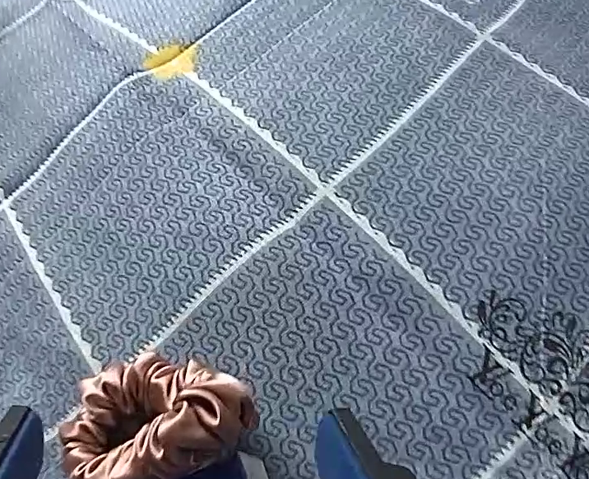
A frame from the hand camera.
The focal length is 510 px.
Looking at this photo, what's the depth of the point at column 217, row 143? about 7.9 inches
Is the point at column 505, row 478 set back farther from the camera than the point at column 271, row 181? (Y/N) N
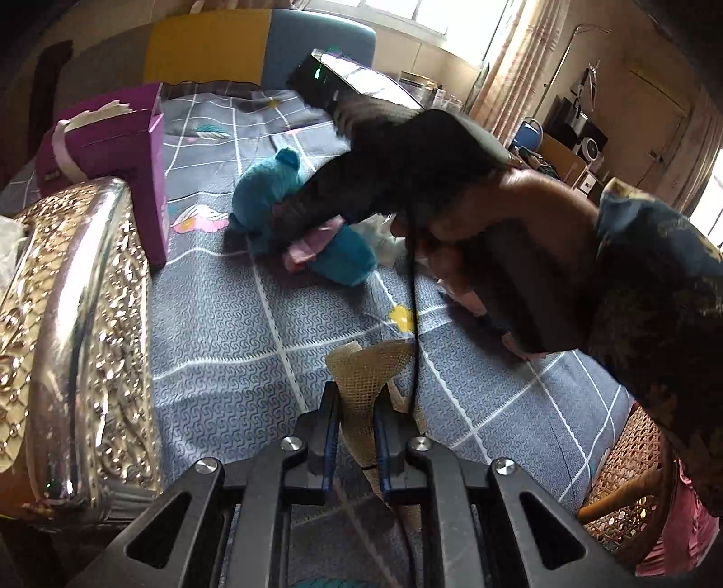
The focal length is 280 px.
Looking at this photo, what's the depth of the point at column 470, row 163? about 3.5 inches
Is the point at column 241, row 322 set back farther from the camera than the point at column 325, row 262? (Y/N) N
